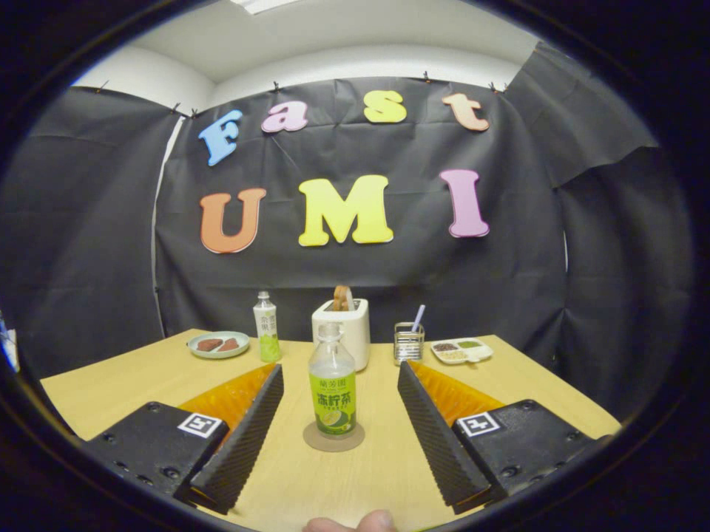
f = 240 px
d(the coaster near (333,438), the point at (544,311)):
87 centimetres
the point at (544,311)/the coaster near (333,438) farther from lens:
The point at (544,311)
which nearer the point at (506,125) or the point at (186,191):
The point at (506,125)
the point at (239,132) camera range:
88 centimetres
Euclidean distance the point at (239,132) to the point at (372,270):
99 centimetres
range to the point at (265,251):
85 centimetres
the point at (372,270) depth (from camera):
82 centimetres
the point at (376,151) depth:
83 centimetres
